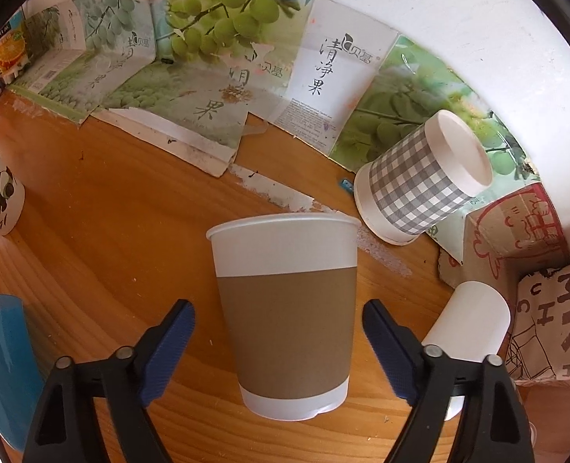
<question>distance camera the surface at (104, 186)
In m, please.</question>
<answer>0.133</answer>
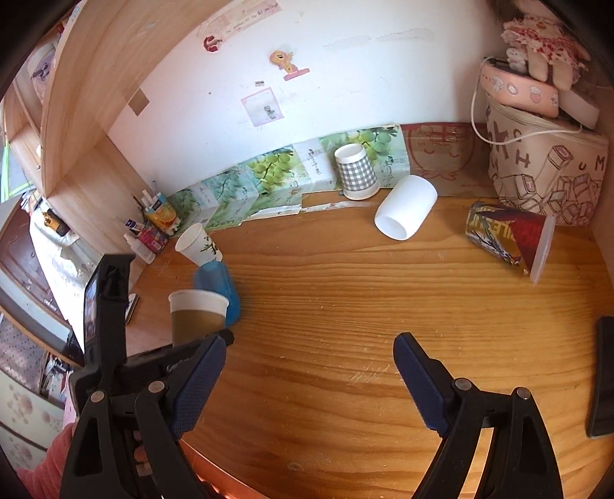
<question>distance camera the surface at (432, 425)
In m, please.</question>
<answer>0.065</answer>
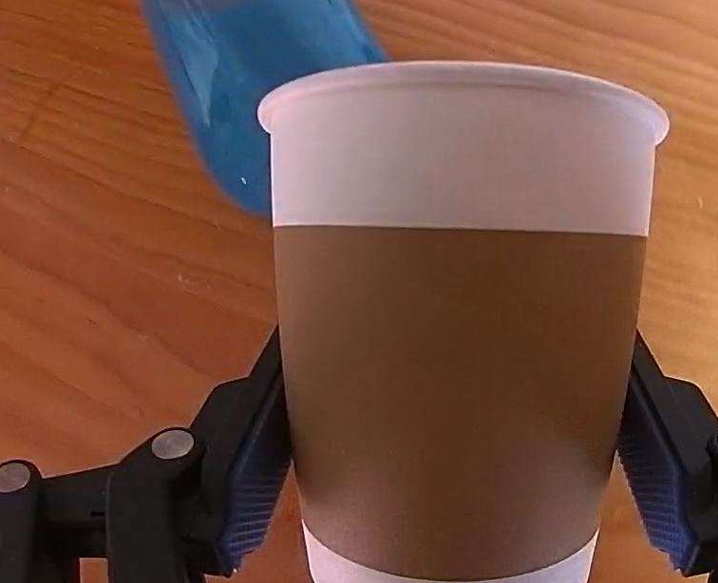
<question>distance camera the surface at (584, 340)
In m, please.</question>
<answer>0.075</answer>
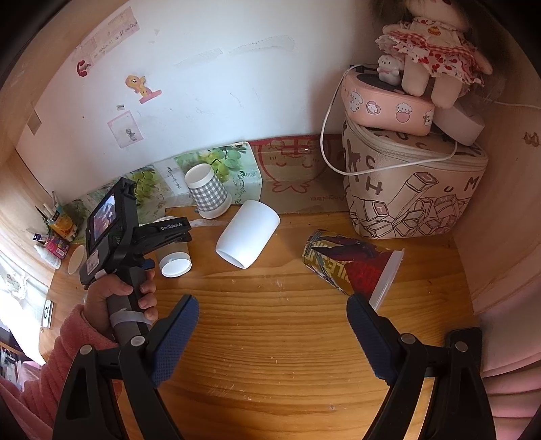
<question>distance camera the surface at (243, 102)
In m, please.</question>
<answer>0.265</answer>
